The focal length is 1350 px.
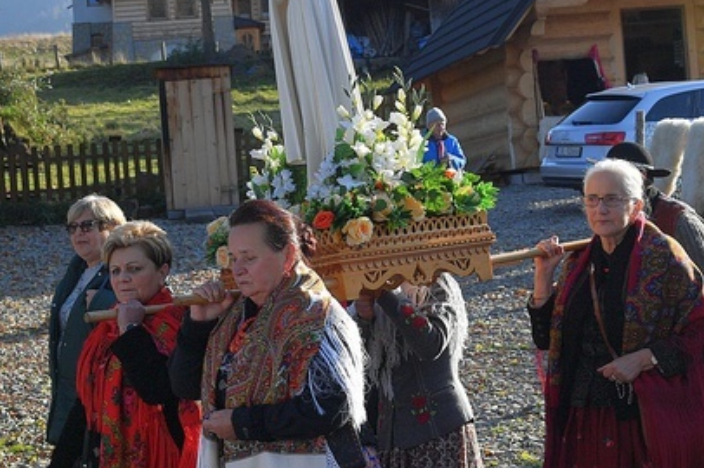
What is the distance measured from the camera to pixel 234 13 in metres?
56.9

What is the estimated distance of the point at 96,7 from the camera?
203 feet

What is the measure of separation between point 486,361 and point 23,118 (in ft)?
59.1

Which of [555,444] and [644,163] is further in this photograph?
[644,163]

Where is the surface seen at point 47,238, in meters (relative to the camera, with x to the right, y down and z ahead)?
(-4.37, 0.06, 19.49)

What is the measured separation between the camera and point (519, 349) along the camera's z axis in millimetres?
11037

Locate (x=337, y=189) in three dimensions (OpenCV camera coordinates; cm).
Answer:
(-5, -15, 469)

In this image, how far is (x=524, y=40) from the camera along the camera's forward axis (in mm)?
21309

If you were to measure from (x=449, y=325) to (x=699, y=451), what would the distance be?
3.29ft

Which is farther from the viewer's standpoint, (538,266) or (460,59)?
(460,59)

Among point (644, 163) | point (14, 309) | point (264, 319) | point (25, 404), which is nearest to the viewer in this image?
point (264, 319)

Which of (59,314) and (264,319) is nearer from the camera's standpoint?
(264,319)

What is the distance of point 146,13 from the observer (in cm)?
5708

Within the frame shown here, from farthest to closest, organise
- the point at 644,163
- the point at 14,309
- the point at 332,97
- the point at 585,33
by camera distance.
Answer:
the point at 585,33 → the point at 14,309 → the point at 644,163 → the point at 332,97

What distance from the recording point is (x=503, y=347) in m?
11.1

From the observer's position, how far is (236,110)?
34.4 m

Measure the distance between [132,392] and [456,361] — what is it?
1.25m

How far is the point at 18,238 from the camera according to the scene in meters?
19.6

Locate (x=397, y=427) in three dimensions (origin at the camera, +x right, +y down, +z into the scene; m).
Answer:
(0.17, 0.71, 5.02)

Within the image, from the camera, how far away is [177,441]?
489 centimetres

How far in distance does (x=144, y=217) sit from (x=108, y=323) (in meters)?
15.6

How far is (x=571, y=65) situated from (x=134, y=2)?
37.8m

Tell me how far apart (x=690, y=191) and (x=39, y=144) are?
49.5 feet
